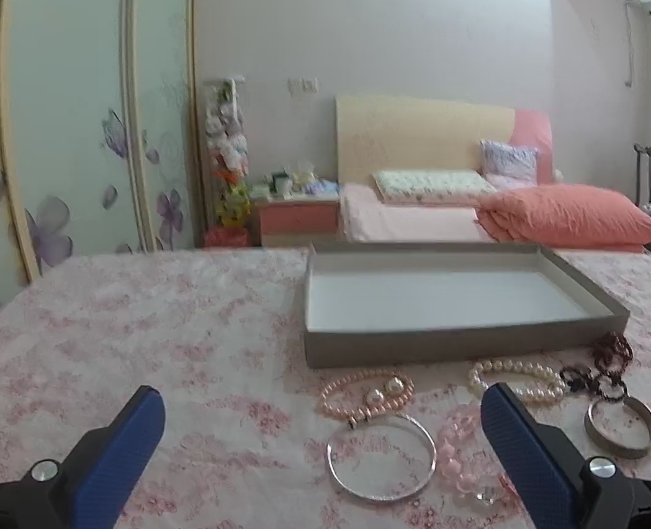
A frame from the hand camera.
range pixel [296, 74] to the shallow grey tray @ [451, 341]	2299 mm
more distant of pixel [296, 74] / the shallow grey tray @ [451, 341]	pixel [296, 74]
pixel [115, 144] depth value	1343 mm
